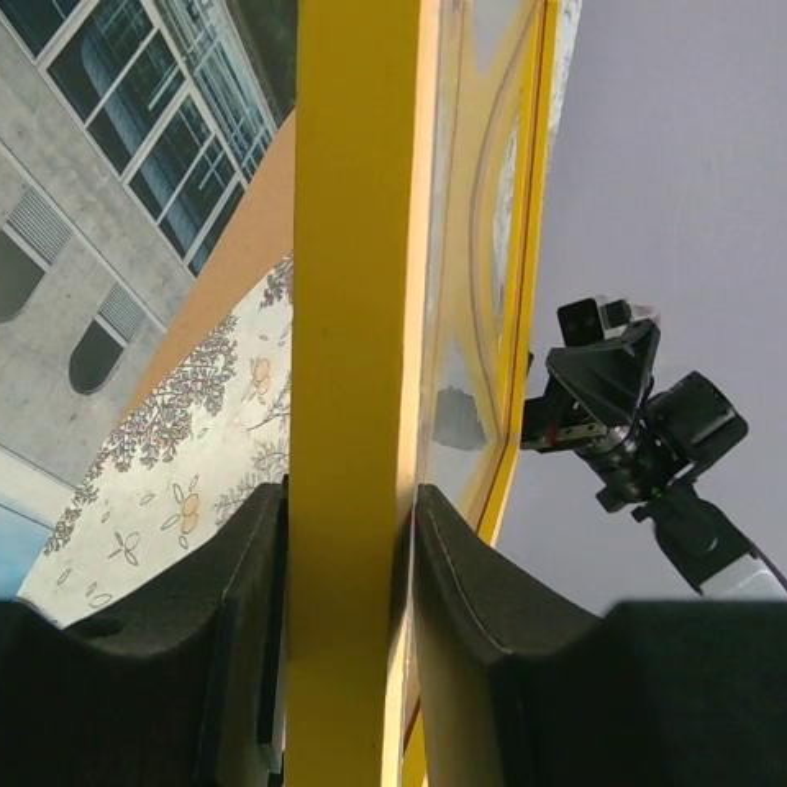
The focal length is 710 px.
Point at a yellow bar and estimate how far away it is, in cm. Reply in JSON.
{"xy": [366, 53], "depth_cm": 9.2}
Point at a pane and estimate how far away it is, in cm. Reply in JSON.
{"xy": [95, 56], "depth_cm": 16.6}
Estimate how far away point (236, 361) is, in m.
0.268
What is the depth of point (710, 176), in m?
0.705
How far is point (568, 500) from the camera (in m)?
0.917
